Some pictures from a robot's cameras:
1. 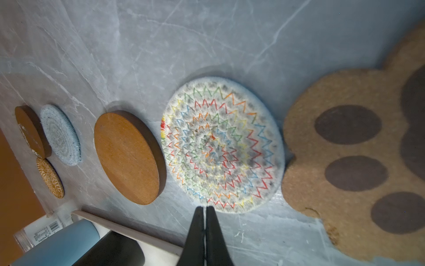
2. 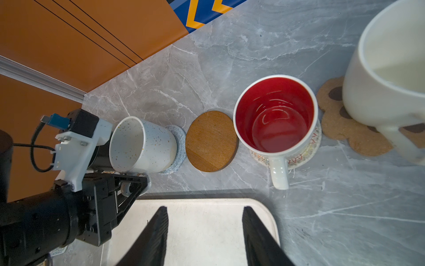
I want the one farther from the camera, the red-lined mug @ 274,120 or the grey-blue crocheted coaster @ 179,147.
The grey-blue crocheted coaster.

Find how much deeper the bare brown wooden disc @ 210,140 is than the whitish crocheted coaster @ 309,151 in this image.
Approximately 2.9 in.

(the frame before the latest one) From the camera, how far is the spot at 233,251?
Approximately 5.8 in.

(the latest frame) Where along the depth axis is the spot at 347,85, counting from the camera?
Approximately 5.9 in.

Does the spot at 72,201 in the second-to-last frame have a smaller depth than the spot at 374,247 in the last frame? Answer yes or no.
No.

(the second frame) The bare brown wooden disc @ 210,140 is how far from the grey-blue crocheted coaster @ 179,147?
Approximately 3.0 in.

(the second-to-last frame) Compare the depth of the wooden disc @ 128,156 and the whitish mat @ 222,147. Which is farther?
The wooden disc.

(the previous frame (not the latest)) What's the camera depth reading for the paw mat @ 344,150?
Approximately 3.1 in.

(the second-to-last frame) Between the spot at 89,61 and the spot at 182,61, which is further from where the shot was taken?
The spot at 89,61.

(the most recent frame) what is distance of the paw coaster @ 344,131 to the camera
Approximately 7.5 in.

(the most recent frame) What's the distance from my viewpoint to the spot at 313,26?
Approximately 9.8 in.

